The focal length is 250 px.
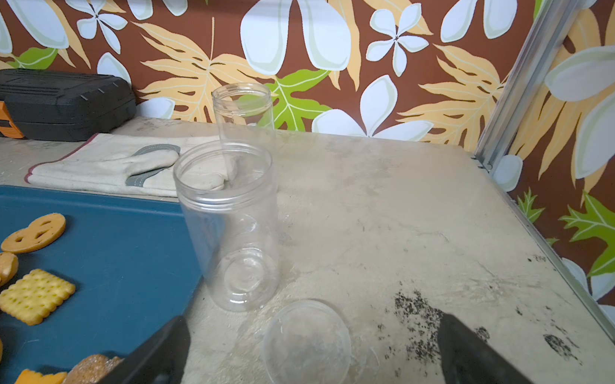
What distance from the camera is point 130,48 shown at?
45.0 cm

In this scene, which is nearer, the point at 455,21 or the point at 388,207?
the point at 388,207

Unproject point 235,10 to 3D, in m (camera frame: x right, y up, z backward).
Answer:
(-0.115, 0.273, -0.402)

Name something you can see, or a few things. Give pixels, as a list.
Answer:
- empty clear jar (232, 227)

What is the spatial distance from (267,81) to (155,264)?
0.340 metres

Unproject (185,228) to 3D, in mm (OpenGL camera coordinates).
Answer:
(-133, -36, -276)

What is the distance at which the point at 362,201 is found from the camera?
329mm

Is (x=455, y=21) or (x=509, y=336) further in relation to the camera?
(x=455, y=21)

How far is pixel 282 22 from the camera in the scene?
40.4 cm

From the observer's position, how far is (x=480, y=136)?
472 millimetres

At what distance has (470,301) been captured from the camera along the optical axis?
228mm

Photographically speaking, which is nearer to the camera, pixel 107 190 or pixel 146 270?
pixel 146 270

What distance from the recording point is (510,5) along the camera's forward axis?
36.0cm

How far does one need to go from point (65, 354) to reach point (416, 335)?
0.261 metres

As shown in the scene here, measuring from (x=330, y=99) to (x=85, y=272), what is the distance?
1.338ft

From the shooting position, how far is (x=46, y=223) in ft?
0.865

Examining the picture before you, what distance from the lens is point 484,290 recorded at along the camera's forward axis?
237mm

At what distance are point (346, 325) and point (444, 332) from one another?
0.428 ft
